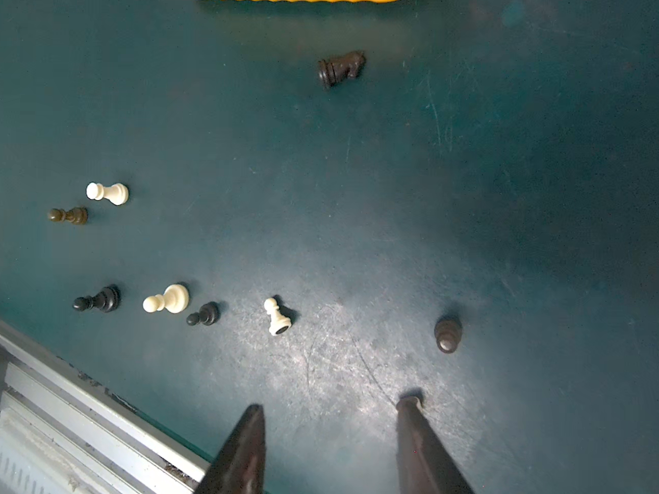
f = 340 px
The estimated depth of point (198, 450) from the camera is 29 cm.
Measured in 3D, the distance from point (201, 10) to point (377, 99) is 17 cm.
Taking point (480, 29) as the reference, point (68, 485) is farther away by 11 cm.
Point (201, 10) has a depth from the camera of 28 cm.
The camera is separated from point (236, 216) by 27 cm.
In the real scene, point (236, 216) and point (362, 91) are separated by 13 cm, point to point.
